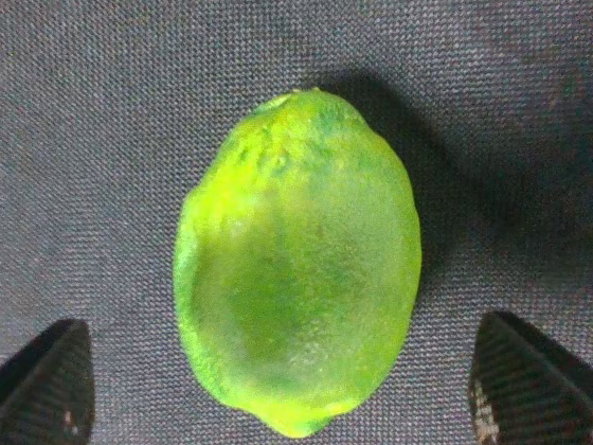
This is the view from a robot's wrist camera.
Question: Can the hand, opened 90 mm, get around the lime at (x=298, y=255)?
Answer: yes

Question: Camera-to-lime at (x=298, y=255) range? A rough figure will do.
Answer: Depth: 142 mm.

